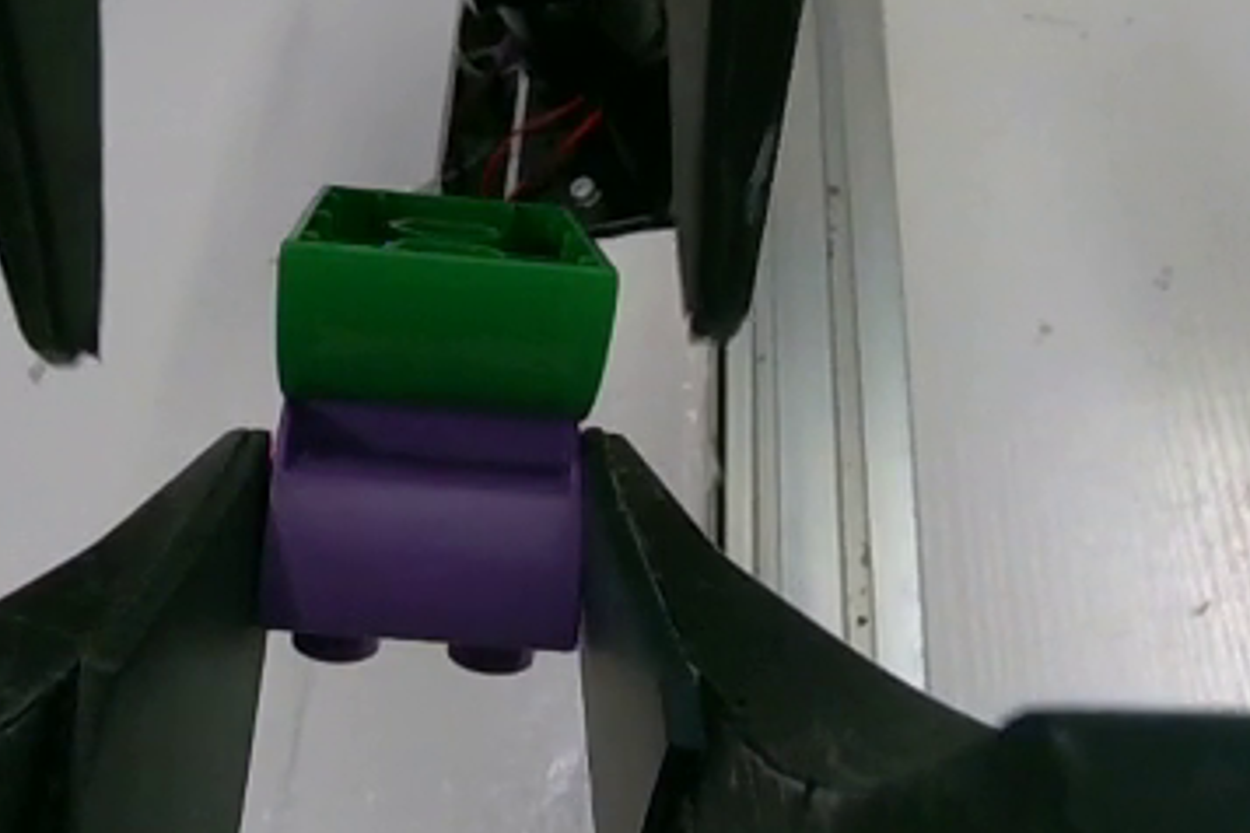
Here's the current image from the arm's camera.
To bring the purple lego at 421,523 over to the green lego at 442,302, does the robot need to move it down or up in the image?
Up
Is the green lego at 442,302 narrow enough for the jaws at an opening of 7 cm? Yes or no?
Yes
